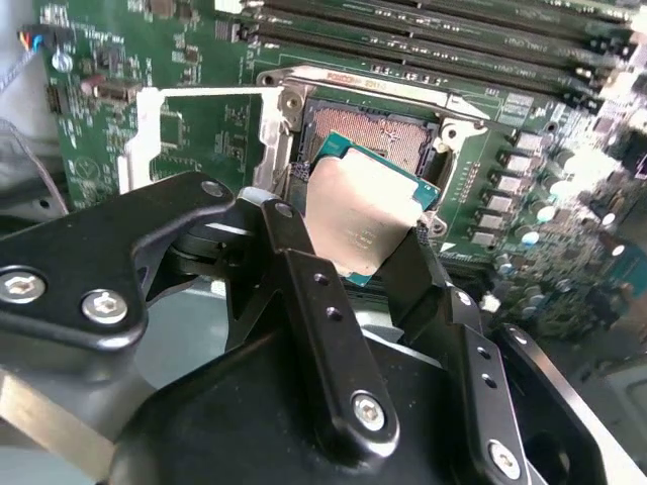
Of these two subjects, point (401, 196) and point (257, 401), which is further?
point (401, 196)

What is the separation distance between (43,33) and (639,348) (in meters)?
0.306

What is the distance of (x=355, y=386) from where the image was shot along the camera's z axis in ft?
0.212

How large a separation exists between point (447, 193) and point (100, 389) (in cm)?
17.1

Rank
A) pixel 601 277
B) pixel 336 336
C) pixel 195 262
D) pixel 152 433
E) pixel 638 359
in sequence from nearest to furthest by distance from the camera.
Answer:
pixel 152 433
pixel 336 336
pixel 195 262
pixel 638 359
pixel 601 277

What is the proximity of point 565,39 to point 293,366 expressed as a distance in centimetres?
16.2

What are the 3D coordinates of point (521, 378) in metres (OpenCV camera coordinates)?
(0.053, 0.037, 0.105)

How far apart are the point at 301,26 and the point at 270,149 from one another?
0.164 feet

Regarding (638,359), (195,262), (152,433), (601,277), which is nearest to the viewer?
(152,433)

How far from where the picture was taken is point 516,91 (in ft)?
0.540

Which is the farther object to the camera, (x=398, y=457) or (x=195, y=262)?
(x=195, y=262)

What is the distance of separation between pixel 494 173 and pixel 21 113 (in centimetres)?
23.5

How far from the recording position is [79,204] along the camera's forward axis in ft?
0.687

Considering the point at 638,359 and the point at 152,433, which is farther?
the point at 638,359

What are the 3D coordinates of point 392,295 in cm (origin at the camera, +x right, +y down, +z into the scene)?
(2.5, 2.0, 14.4)

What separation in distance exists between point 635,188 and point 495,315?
97 mm

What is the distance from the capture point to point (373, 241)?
15.4 centimetres

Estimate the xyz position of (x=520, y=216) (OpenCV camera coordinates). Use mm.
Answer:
(100, -12, 201)

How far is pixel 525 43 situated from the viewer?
0.506 feet

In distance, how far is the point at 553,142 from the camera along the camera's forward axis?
17.9cm

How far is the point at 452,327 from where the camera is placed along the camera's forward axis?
10.4cm

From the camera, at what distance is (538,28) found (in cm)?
15.1

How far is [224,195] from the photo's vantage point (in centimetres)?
10.5
